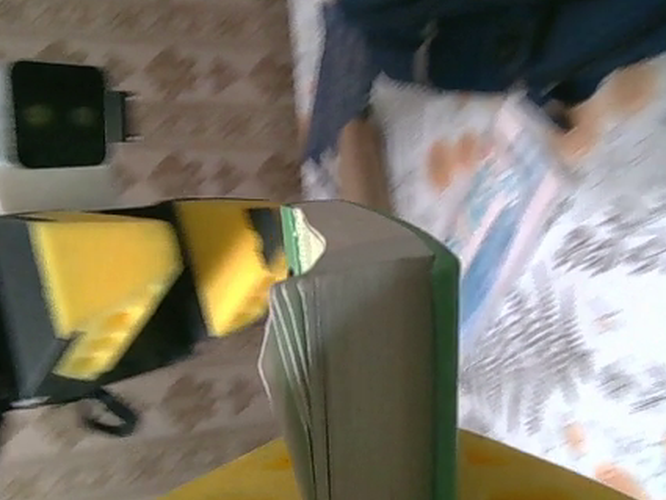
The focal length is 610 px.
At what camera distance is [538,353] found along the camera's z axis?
1.144 feet

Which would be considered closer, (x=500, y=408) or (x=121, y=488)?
(x=500, y=408)

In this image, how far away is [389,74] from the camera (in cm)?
43.4

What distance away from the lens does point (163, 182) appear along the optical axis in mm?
797

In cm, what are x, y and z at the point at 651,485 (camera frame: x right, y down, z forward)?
(14.6, 10.8, 27.4)

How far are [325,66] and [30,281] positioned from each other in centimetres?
50.8

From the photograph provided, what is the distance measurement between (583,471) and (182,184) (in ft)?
2.030

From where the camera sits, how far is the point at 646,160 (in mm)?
262

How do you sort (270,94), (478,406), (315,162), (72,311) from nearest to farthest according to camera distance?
(72,311) → (478,406) → (315,162) → (270,94)

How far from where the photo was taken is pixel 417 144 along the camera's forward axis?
47.8 cm

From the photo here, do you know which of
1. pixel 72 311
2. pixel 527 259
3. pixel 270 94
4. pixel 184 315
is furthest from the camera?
pixel 270 94

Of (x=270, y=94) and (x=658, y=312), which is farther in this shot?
(x=270, y=94)

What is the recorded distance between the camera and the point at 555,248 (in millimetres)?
326

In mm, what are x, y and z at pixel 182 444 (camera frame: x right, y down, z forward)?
(-182, 237, 769)

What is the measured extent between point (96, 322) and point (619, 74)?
244mm

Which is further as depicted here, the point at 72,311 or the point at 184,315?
the point at 184,315

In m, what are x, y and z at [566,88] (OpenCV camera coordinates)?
(0.122, -0.084, 0.307)

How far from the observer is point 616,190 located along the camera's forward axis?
0.281 meters

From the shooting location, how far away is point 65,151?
0.246 m

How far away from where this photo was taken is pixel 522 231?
351 mm

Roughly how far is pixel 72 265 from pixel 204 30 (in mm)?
725

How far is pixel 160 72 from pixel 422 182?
1.578ft

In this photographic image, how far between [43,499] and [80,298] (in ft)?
2.115
